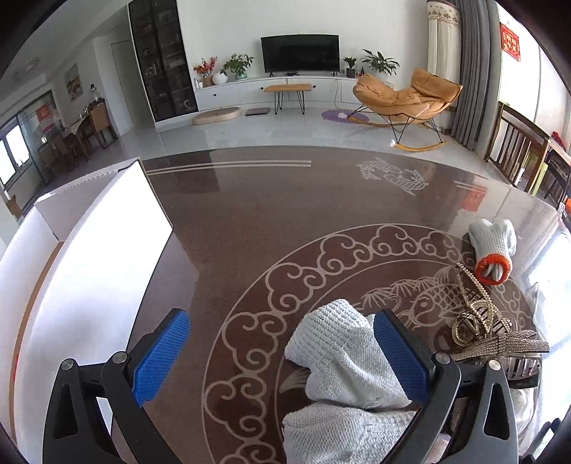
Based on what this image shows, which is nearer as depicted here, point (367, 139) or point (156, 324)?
point (156, 324)

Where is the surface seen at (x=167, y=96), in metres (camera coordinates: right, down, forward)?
(-1.487, -1.989, 2.120)

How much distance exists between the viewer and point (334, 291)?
0.574ft

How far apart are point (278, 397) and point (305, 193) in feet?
0.71

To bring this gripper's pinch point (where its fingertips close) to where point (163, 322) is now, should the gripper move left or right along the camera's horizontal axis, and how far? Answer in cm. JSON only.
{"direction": "left", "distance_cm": 5.5}

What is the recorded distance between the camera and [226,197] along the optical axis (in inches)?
10.59

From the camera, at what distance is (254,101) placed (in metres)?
2.10

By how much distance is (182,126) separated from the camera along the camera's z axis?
7.407 ft

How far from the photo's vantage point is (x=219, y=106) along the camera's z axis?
7.158 feet

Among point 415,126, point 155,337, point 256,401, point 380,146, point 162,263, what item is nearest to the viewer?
point 155,337

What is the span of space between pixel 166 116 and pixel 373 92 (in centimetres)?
259.3

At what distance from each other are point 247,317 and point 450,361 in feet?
0.47

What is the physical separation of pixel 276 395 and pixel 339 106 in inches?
100.57

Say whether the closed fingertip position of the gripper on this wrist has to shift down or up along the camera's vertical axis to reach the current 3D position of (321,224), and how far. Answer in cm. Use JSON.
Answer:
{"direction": "up", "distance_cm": 5.8}

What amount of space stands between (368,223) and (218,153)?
28.5 cm

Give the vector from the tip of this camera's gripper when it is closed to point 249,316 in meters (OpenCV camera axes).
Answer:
(-0.024, 0.019, 0.037)

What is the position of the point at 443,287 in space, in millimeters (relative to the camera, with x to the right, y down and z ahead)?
(152, 37, 163)

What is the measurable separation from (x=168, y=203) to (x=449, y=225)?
368 millimetres

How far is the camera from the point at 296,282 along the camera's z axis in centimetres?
18.4

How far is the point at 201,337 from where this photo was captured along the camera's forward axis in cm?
15.7

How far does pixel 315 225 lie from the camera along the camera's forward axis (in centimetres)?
22.5

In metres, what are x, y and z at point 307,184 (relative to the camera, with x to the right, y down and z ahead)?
(0.035, -0.081, 0.274)

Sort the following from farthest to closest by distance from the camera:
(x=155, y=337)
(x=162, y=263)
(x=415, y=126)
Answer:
(x=415, y=126), (x=162, y=263), (x=155, y=337)

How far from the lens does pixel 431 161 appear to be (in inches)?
12.29

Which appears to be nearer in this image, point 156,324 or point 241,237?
point 156,324

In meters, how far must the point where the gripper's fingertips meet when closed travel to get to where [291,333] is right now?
0.04

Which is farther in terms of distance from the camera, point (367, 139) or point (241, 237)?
point (367, 139)
